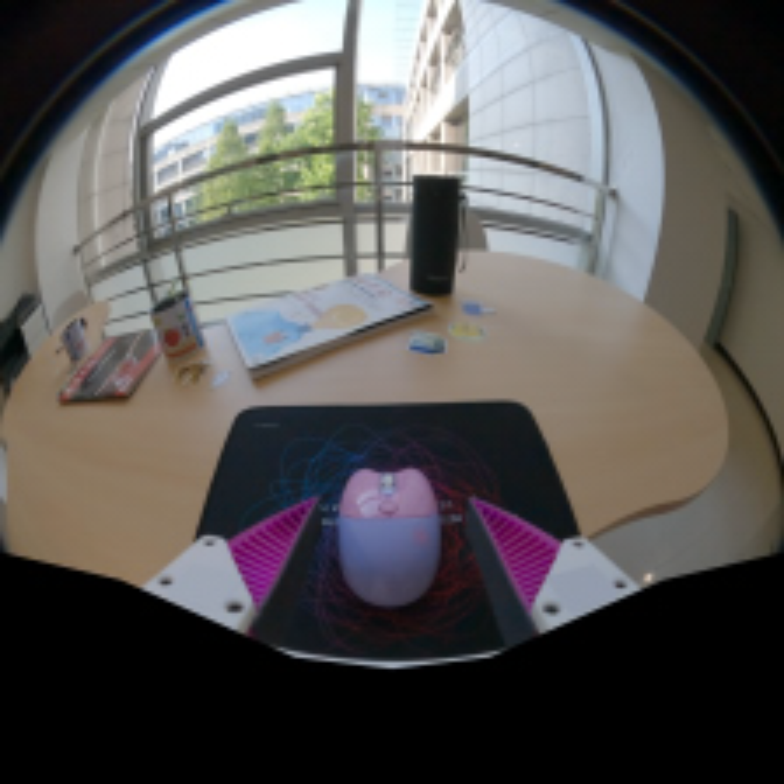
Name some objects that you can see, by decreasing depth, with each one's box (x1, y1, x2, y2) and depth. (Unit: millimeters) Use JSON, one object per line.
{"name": "small colorful sticker", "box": [448, 322, 486, 343], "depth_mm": 421}
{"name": "black cylindrical speaker", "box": [410, 175, 462, 294], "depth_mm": 407}
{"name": "small colorful sticker", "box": [410, 332, 448, 354], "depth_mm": 394}
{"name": "pen holder cup", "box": [150, 290, 203, 357], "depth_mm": 348}
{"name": "black mouse pad", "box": [196, 402, 578, 662], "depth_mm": 247}
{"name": "pink and purple computer mouse", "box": [336, 469, 441, 609], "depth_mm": 156}

